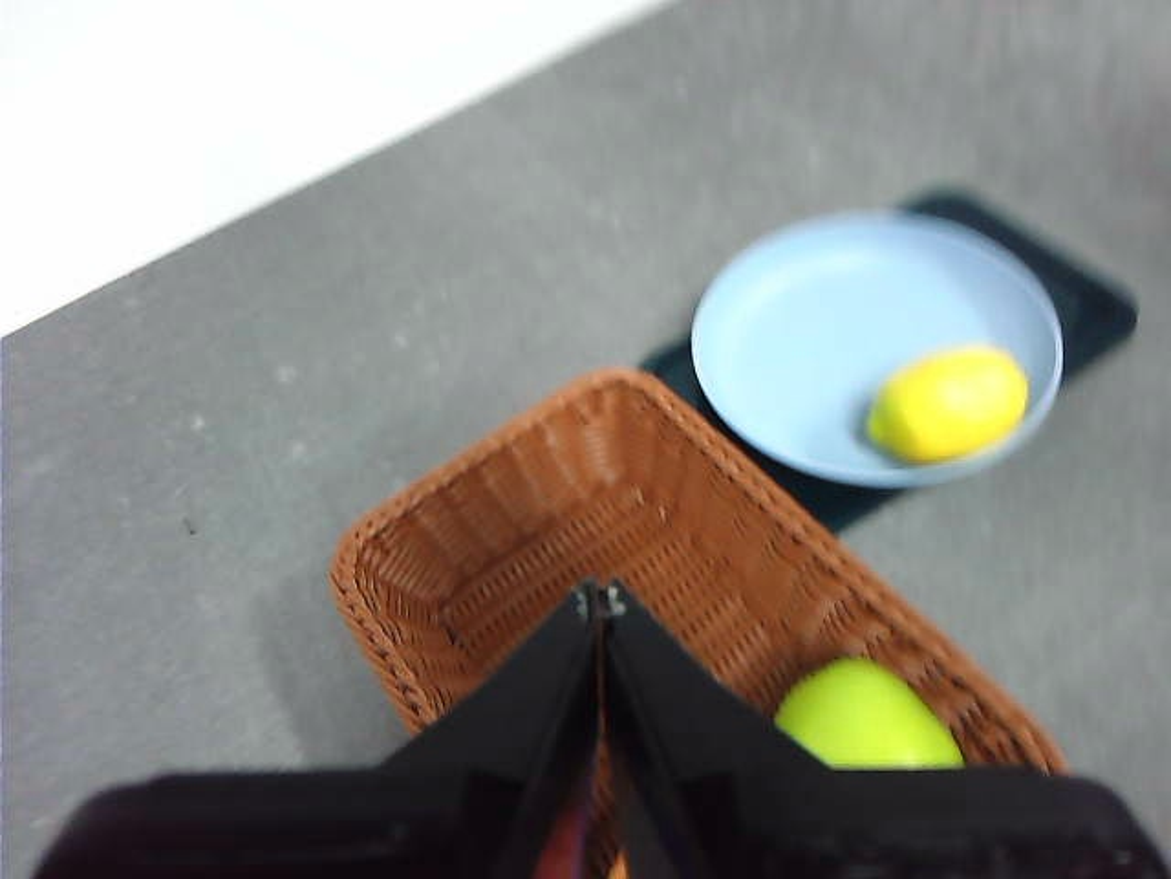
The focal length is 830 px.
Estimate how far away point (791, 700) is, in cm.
33.5
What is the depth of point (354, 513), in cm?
50.1
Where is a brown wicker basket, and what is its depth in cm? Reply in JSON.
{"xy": [608, 480], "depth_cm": 47.3}
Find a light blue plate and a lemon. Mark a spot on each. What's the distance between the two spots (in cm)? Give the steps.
Light blue plate: at (831, 303), depth: about 53.5 cm
Lemon: at (948, 403), depth: about 41.2 cm
Gap across the image: about 7.4 cm
Depth gap = 53.5 - 41.2 = 12.3 cm
Distance = sqrt(gap across the image^2 + depth gap^2) = sqrt(7.4^2 + 12.3^2) = 14.4 cm
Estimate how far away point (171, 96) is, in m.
0.60
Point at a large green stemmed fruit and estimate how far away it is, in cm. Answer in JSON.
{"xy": [855, 715], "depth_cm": 31.0}
